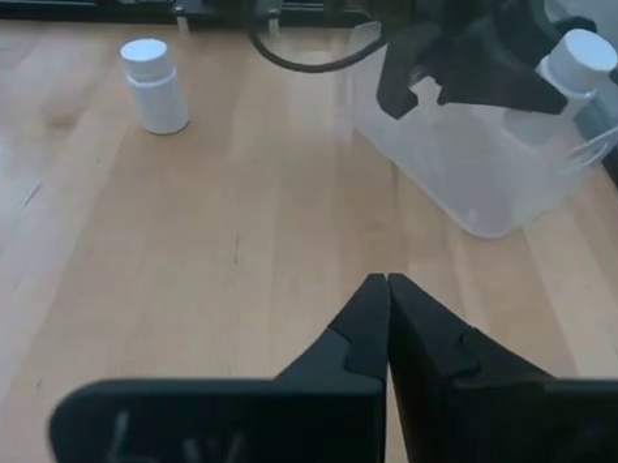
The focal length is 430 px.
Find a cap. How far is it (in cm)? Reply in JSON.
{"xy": [583, 60], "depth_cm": 25.4}
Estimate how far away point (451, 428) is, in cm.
6.1
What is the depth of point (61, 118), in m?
0.394
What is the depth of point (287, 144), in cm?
38.4
